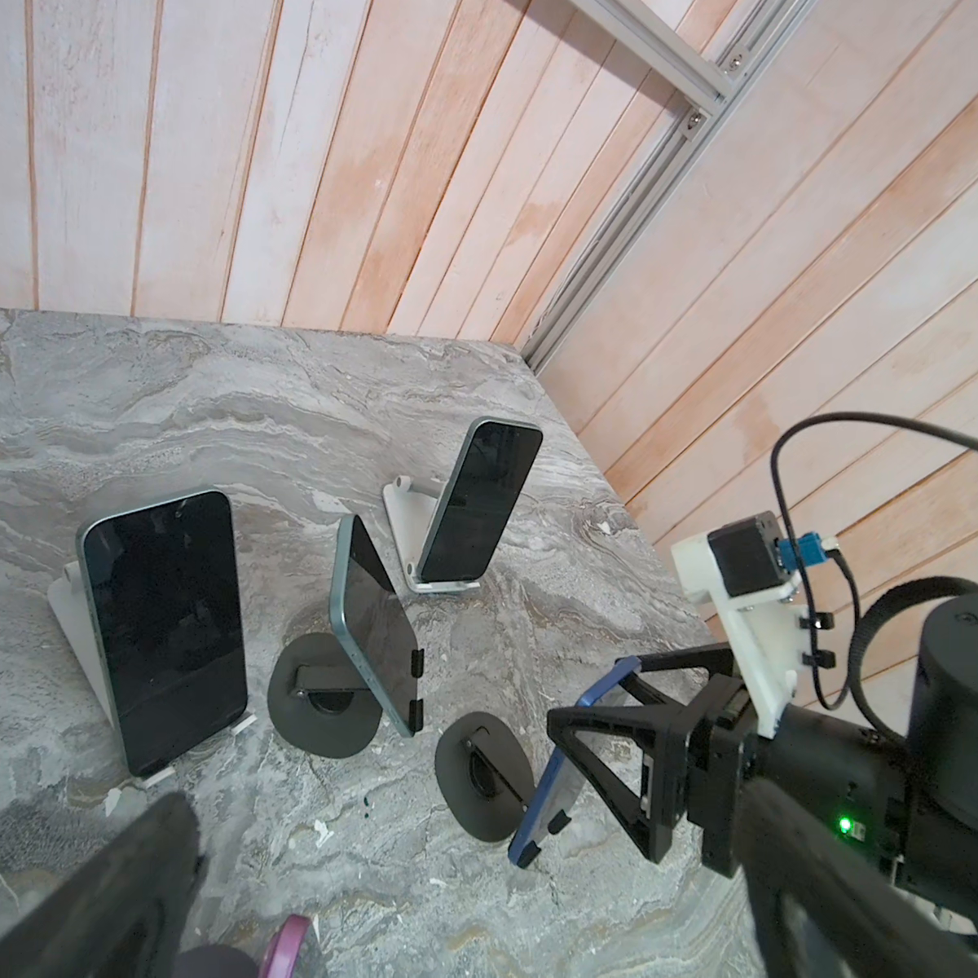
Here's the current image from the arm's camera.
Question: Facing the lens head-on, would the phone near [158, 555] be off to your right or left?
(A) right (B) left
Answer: (A)

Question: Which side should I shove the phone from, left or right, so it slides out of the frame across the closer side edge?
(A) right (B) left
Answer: (A)

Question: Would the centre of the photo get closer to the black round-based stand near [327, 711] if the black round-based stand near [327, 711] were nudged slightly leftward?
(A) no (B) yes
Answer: (A)

